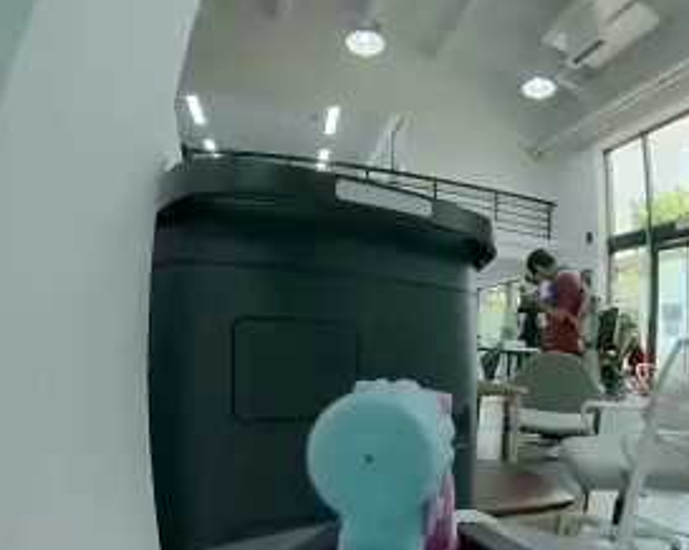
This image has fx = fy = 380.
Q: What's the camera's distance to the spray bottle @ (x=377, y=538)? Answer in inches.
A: Looks like 3 inches.
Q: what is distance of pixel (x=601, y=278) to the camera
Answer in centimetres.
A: Approximately 519 centimetres.
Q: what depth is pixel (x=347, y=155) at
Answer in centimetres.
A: Depth: 635 centimetres.
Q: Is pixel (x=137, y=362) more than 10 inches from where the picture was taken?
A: yes
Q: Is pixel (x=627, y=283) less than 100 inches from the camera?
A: no
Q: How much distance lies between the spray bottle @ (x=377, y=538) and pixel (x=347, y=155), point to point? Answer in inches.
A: approx 260 inches
